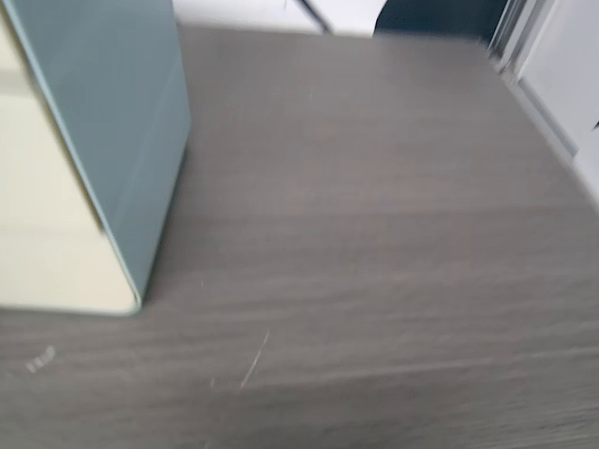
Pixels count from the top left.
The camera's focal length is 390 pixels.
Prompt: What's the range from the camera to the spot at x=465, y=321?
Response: Maybe 0.200 metres.

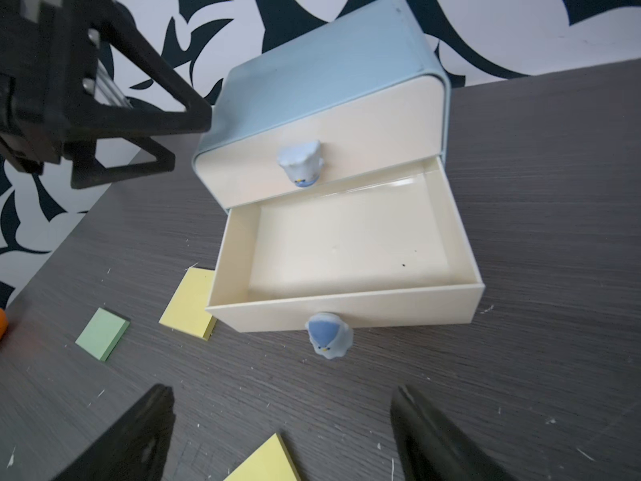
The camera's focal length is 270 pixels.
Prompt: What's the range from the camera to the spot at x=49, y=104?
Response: Maybe 0.098 metres.

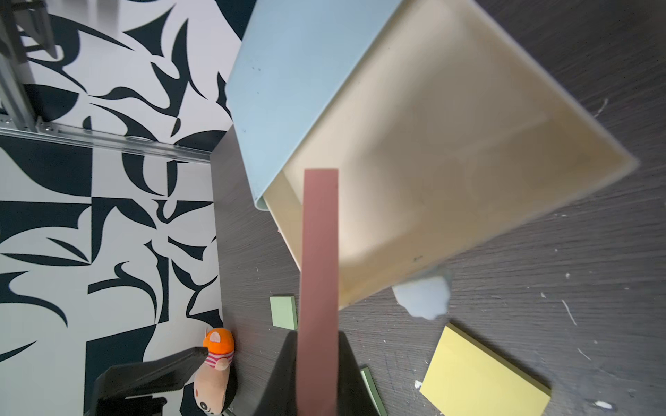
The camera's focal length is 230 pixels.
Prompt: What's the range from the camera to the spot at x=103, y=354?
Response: Maybe 0.546 metres.

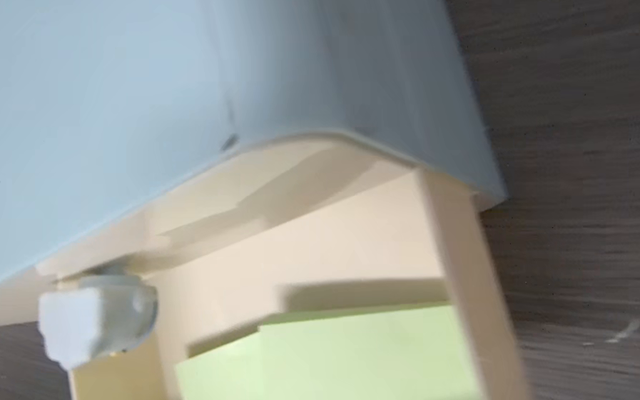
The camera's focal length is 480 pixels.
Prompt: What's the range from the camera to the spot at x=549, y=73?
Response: Maybe 0.211 metres.

